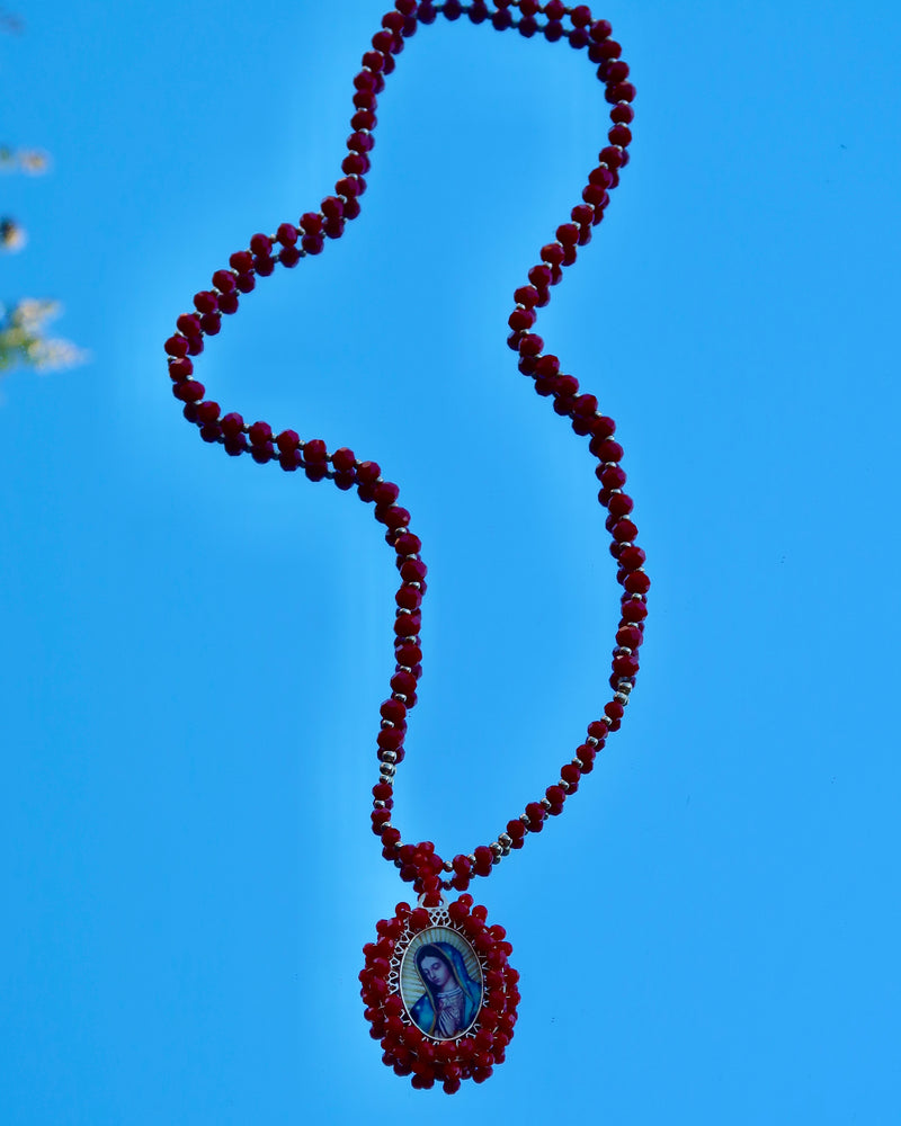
the spot at column 50, row 354 camera range (cm): 51.4
the pendant located at column 440, row 993 distance from the spot at column 50, row 354 (cm): 18.8
depth reading for the pendant located at column 440, row 993 (cm): 46.8
the spot at column 445, row 901 depth (cm): 47.9
depth at the spot at column 413, row 967 (cm): 47.0
range the spot at column 413, row 967 to the spot at column 445, row 901 (cm): 1.8
